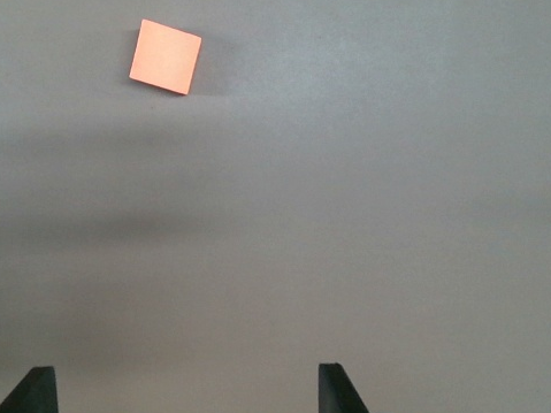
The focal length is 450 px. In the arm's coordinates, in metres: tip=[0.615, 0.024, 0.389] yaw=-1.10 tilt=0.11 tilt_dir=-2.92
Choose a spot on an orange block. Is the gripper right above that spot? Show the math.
Orange block: pixel (165, 58)
Spot straight below the gripper: (214, 186)
Offset right in the picture ≈ -0.047 m
Offset up in the picture ≈ 0.145 m
Picture right, in the arm's axes = (cos(yaw), sin(yaw)) = (cos(-1.10), sin(-1.10)) = (0.454, -0.891)
Picture up, in the arm's axes = (-sin(yaw), cos(yaw)) = (0.891, 0.454)
Move = offset right · picture right + offset up · picture up = -0.047 · (0.454, -0.891) + 0.145 · (0.891, 0.454) = (0.108, 0.108) m
Target = tip + move = (0.615, 0.024) + (0.108, 0.108) = (0.723, 0.132) m
Distance to move = √(0.108² + 0.108²) = 0.153 m
Lined up (within 0.02 m)? 0.153 ≥ 0.02, so no
